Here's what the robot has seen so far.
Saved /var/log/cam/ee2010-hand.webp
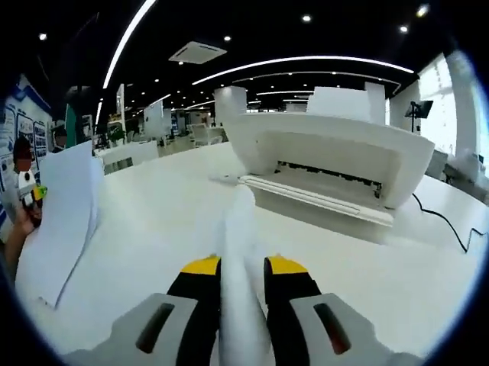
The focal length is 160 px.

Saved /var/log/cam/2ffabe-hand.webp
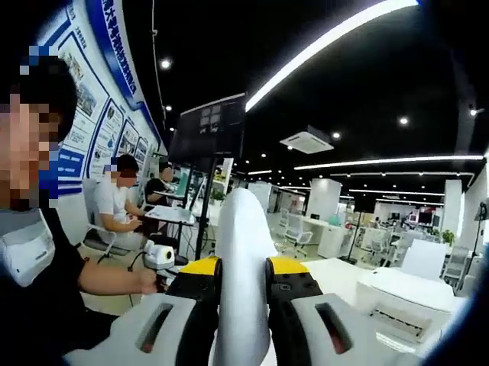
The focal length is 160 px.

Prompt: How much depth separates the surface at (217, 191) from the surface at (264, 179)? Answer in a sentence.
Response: The surface at (264, 179) sits 206.1 cm further back.

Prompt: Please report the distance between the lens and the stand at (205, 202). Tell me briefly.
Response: Maybe 98.1 cm.

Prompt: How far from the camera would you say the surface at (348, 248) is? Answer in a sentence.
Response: The depth is 329.0 cm.

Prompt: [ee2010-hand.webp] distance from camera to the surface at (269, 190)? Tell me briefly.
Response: Estimated at 25.6 cm.

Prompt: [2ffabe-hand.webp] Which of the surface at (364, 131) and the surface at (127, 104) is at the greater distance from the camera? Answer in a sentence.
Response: The surface at (364, 131) is farther.

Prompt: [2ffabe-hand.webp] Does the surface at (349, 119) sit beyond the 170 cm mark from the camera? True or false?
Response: true

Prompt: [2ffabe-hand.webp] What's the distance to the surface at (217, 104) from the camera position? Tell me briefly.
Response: Estimated at 84.8 cm.

